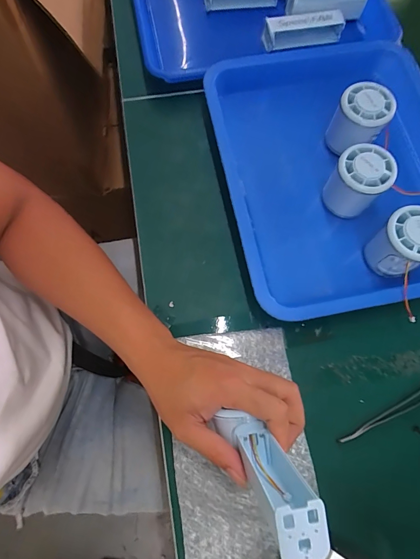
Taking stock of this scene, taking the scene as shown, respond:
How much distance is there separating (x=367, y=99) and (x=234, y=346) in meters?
0.299

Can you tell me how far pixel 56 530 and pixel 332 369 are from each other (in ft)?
3.219

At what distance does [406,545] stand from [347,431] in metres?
0.097

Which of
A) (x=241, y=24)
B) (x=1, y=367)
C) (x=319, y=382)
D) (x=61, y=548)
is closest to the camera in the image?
(x=1, y=367)

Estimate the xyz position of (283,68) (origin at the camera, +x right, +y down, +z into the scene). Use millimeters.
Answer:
(92, -261, 442)

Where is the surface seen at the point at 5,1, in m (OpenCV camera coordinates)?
(-0.229, -0.310, 0.394)

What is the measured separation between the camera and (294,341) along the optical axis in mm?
351

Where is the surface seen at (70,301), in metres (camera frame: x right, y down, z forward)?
(-0.132, 0.022, 0.318)

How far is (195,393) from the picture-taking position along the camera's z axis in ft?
0.852

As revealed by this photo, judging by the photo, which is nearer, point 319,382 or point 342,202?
point 319,382

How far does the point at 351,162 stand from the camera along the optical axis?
1.141 ft

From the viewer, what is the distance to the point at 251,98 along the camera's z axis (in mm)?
461

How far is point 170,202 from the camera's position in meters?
0.406

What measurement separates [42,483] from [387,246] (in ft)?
1.620

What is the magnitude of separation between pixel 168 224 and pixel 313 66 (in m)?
0.281

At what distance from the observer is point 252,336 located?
34.9 cm

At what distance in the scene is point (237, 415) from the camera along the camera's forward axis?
0.261 meters

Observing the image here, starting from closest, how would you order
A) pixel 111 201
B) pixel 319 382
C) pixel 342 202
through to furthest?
pixel 319 382
pixel 342 202
pixel 111 201

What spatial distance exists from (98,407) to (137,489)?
12.1cm

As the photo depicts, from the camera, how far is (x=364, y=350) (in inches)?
13.69

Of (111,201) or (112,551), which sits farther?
(112,551)

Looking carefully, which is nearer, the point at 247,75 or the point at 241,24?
the point at 247,75

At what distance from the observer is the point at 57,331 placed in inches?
15.89
